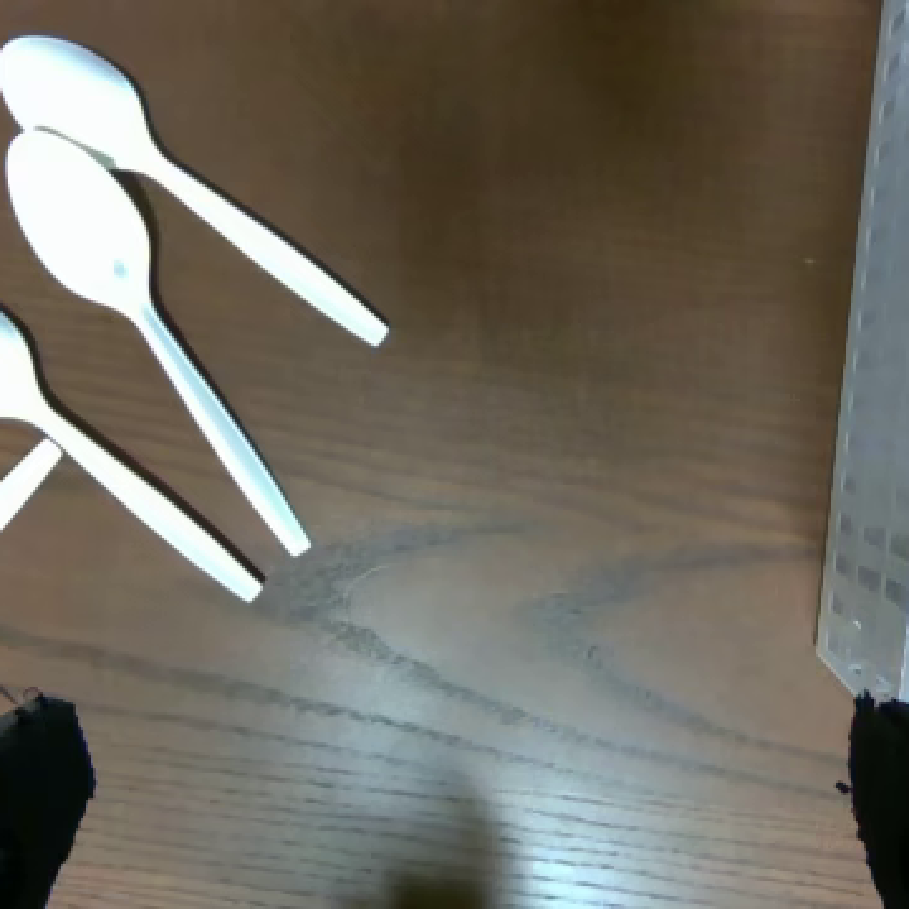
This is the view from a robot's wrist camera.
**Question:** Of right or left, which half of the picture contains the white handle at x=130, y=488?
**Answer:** Left

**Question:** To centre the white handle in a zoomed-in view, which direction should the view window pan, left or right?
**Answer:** Left

